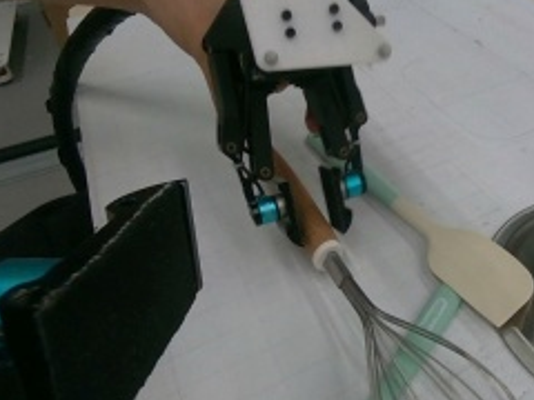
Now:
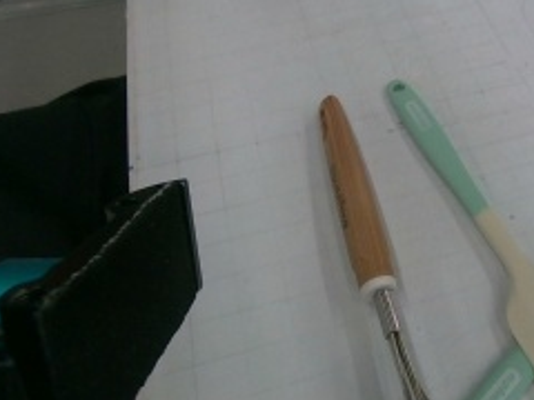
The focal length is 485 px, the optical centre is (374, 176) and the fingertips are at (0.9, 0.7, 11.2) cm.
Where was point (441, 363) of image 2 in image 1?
[386, 308]
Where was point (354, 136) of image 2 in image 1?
[288, 169]
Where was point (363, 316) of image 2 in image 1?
[319, 289]
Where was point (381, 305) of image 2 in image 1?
[331, 265]
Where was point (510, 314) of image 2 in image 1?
[431, 262]
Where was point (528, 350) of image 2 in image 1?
[450, 282]
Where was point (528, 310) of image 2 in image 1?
[444, 255]
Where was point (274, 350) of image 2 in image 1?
[245, 329]
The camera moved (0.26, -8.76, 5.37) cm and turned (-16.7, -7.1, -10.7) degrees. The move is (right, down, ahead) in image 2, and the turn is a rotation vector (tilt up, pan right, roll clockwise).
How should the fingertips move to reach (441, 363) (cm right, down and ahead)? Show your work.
Same point in image 1: (386, 308)
Lens distortion: small
Without the rotation = (386, 308) rotated by (16.7, 7.1, 10.7) degrees = (434, 170)
Disparity in y = 170 - 363 = -193 px
Pixels from centre = 170 - 176 = -6 px
Depth = (focal length * move down - pixels from centre * move ahead) / disparity = (485 * (-8.76) - (-6) * 5.37) / (-193) = (-4248.6 - (-32.22)) / (-193) = -4216.38 / (-193) = 21.8 cm
Right of the camera = (x - centre x) * depth / focal length = (441 - 374) * 21.8 / 485 = 3.0 cm
Down from the camera = (y - centre y) * depth / focal length = (363 - 176) * 21.8 / 485 = 8.4 cm
Offset = (right, down, depth) - fingertips = (3.0, 8.4, 21.8) - (0.9, 0.7, 11.2) = (2.1, 7.7, 10.6) cm
Between the fingers? no
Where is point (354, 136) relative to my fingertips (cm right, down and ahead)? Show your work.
Same point in image 1: (288, 169)
Lens distortion: small
Without the rotation = (288, 169) rotated by (16.7, 7.1, 10.7) degrees = (363, 13)
Disparity in y = 13 - 136 = -123 px
Pixels from centre = 13 - 176 = -163 px
Depth = (focal length * move down - pixels from centre * move ahead) / disparity = (485 * (-8.76) - (-163) * 5.37) / (-123) = (-4248.6 - (-875.31)) / (-123) = -3373.29 / (-123) = 27.4 cm
Right of the camera = (x - centre x) * depth / focal length = (354 - 374) * 27.4 / 485 = -1.1 cm
Down from the camera = (y - centre y) * depth / focal length = (136 - 176) * 27.4 / 485 = -2.3 cm
Offset = (right, down, depth) - fingertips = (-1.1, -2.3, 27.4) - (0.9, 0.7, 11.2) = (-2.0, -3.0, 16.2) cm
Between the fingers? no
